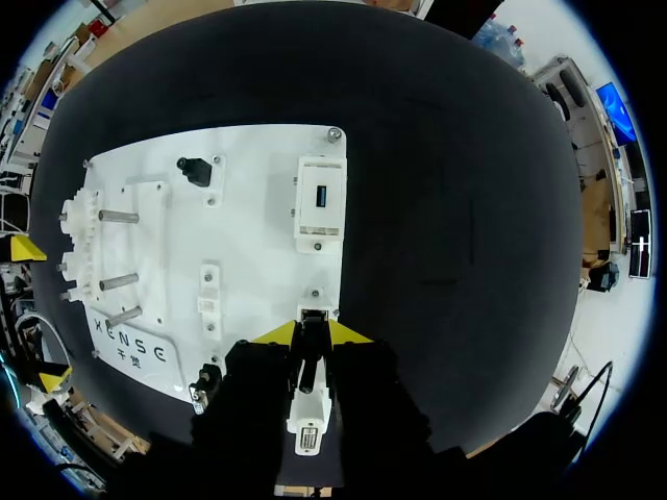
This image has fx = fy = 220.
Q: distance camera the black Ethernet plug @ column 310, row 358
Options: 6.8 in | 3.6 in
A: 3.6 in
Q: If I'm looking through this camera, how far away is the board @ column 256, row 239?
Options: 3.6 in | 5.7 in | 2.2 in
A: 5.7 in
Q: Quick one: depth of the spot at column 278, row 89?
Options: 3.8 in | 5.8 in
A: 5.8 in
